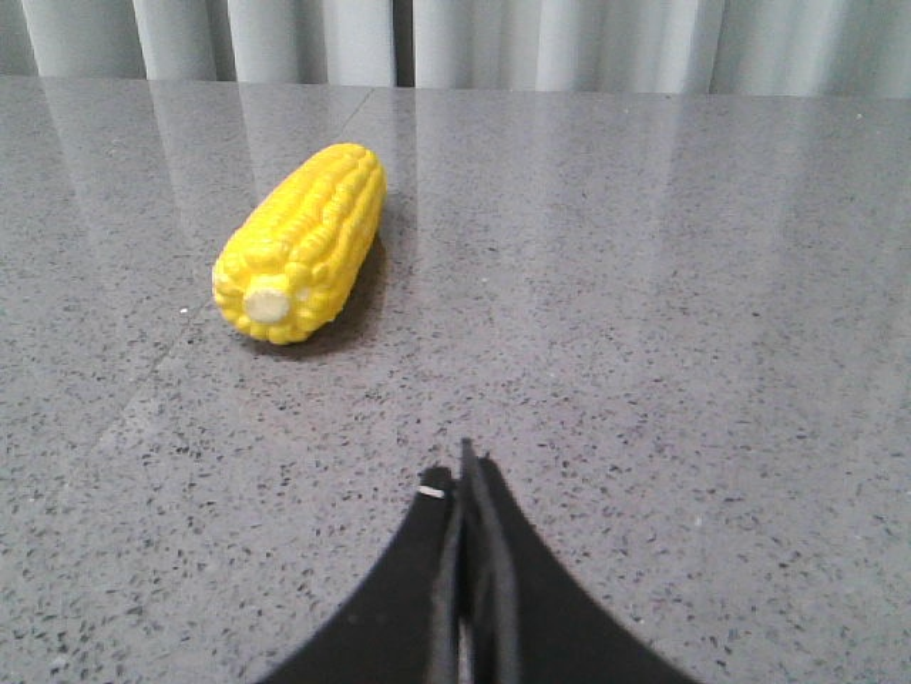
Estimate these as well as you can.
Query: Is the corn left or right of the robot hand?
Result: Confirmed: left.
Query: From the hand camera, give the corn's vertical offset from the gripper centerline.
Result: Estimate: 10 mm up.
Query: Compute the distance along the gripper's forward axis from the finger tips to the corn.
Result: 150 mm from the fingertips.
